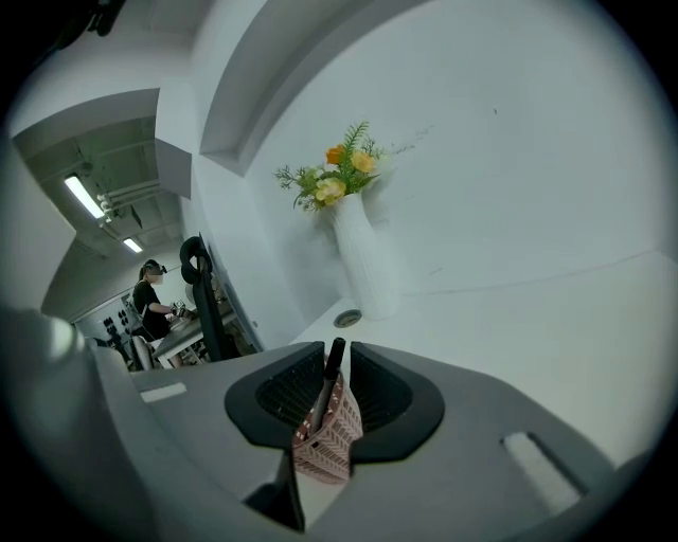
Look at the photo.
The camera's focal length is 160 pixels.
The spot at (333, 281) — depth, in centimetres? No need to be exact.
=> The spot at (333, 281) sits about 47 cm away.
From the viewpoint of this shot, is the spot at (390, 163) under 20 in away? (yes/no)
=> yes
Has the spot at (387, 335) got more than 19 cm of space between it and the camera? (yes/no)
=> yes
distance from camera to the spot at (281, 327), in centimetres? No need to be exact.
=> I'd estimate 61 cm.
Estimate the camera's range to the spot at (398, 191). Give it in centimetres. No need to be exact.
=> About 27 cm from the camera.
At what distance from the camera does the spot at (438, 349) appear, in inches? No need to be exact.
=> Close to 7 in.
